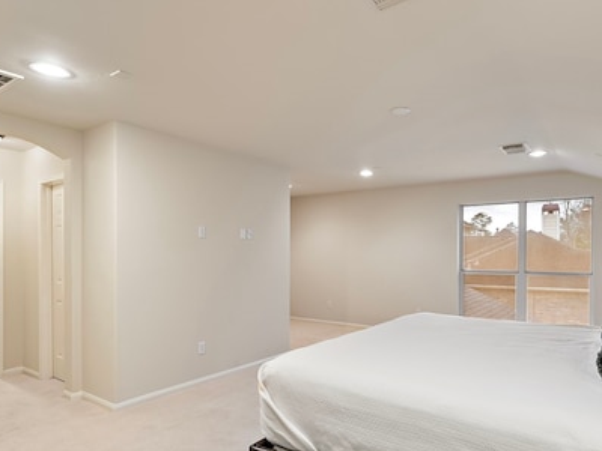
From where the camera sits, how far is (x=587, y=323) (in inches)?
189

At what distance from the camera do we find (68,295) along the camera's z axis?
4113mm

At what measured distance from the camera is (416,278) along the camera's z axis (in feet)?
21.0

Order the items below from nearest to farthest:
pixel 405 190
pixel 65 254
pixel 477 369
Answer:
pixel 477 369 < pixel 65 254 < pixel 405 190

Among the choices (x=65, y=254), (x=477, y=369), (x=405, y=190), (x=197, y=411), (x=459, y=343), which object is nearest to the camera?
(x=477, y=369)

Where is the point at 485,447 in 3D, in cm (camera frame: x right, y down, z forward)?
(61, 73, 128)

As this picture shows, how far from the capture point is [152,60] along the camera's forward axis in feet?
8.13

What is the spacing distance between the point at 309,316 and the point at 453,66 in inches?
243

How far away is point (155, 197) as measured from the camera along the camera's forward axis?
398 centimetres

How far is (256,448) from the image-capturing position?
1.90 meters

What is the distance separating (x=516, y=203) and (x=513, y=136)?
7.90ft

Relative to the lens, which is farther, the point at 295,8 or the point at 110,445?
the point at 110,445

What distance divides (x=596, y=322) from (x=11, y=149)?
7034 millimetres

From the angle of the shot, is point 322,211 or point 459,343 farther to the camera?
point 322,211

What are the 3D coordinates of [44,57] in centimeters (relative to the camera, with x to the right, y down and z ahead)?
(-132, -88, 251)

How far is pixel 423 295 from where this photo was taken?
6.31 metres

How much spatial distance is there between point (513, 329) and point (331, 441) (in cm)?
158

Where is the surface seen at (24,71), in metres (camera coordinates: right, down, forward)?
(-1.55, -0.87, 2.73)

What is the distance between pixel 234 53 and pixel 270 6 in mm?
521

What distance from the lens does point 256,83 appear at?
2.71 m

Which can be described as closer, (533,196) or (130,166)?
(130,166)

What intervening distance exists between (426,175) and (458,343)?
3.66m

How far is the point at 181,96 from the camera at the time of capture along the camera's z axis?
10.0ft
